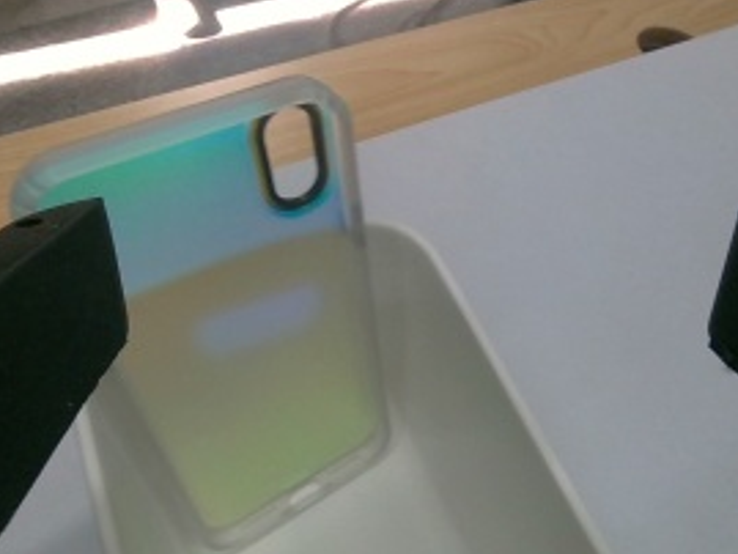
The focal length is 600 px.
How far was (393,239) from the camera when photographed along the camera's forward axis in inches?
6.67

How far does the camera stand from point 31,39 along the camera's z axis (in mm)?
1335

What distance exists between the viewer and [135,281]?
142 millimetres

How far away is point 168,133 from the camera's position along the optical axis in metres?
0.12

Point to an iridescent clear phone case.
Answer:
(237,314)

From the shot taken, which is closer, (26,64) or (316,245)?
(316,245)

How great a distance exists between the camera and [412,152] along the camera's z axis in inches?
12.49

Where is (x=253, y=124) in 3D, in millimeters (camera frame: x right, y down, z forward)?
(-25, -33, 130)

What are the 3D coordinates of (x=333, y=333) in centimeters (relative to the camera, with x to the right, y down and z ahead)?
(-1.1, 1.7, 18.1)

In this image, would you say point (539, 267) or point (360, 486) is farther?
point (539, 267)

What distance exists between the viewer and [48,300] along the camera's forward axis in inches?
2.85

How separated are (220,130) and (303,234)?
39mm

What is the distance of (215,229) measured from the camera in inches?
5.65

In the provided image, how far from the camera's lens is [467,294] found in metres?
0.27

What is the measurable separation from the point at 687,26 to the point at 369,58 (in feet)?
0.80

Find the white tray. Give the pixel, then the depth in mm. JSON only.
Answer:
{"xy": [511, 492], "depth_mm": 158}

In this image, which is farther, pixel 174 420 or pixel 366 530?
pixel 366 530

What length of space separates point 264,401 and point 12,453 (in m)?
0.12

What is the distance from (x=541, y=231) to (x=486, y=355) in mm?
162
